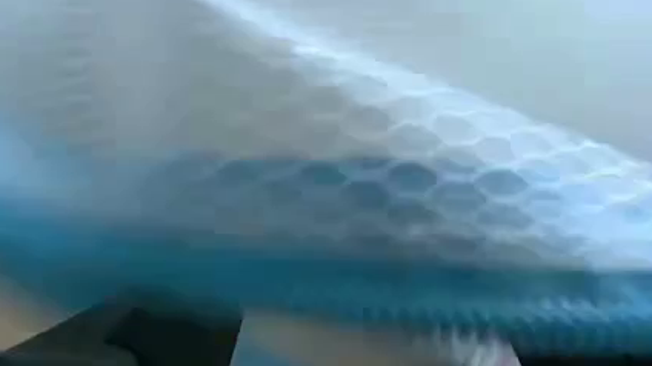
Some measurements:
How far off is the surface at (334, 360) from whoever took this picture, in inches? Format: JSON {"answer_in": 5.7}
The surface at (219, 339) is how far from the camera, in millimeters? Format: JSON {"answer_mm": 86}
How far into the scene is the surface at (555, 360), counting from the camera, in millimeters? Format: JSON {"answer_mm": 81}
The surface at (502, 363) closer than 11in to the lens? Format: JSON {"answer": true}
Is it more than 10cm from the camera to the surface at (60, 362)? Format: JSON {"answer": false}
